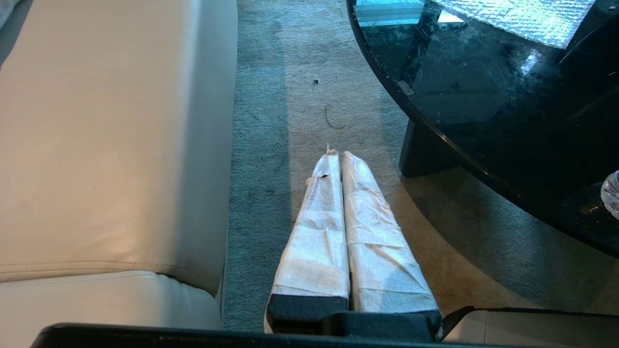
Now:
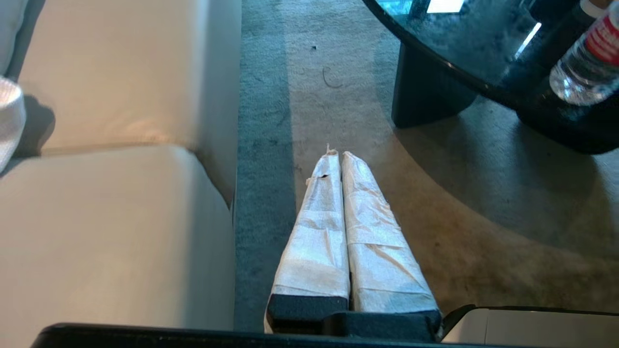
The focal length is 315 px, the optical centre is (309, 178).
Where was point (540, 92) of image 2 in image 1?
[588, 205]
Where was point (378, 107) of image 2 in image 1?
[384, 151]
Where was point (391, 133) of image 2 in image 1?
[399, 183]
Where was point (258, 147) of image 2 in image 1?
[253, 197]
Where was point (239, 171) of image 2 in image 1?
[232, 225]
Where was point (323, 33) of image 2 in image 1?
[326, 65]
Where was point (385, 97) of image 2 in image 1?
[392, 141]
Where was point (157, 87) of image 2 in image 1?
[124, 189]
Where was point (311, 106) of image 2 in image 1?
[312, 150]
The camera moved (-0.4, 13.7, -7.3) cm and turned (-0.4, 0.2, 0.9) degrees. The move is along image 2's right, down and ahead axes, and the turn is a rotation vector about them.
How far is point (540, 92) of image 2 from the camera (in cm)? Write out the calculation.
Match in image 1: (588, 205)
Lens distortion: small
Without the rotation = (588, 205) rotated by (0.4, -0.2, -0.9) degrees = (586, 198)
Disparity in y = 198 - 92 = 106 px
Pixels from centre = 198 - 178 = 20 px
Depth = (focal length × move down - pixels from centre × move ahead) / disparity = (315 × 13.7 - 20 × (-7.3)) / 106 = (4315.5 - (-146)) / 106 = 4461.5 / 106 = 42.1 cm
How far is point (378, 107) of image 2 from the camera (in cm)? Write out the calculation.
Match in image 1: (384, 151)
Lens distortion: small
Without the rotation = (384, 151) rotated by (0.4, -0.2, -0.9) degrees = (382, 148)
Disparity in y = 148 - 107 = 41 px
Pixels from centre = 148 - 178 = -30 px
Depth = (focal length × move down - pixels from centre × move ahead) / disparity = (315 × 13.7 - (-30) × (-7.3)) / 41 = (4315.5 - 219) / 41 = 4096.5 / 41 = 99.9 cm
